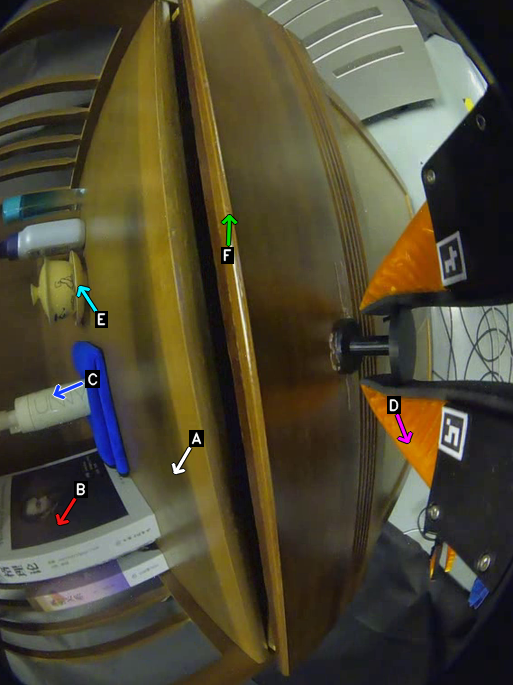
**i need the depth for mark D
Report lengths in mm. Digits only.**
91

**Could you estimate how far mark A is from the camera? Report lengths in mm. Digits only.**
147

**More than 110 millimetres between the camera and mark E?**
yes

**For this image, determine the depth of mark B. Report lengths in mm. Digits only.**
179

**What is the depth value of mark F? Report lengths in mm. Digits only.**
93

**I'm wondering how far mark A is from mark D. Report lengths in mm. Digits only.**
133

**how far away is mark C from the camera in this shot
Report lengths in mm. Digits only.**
251

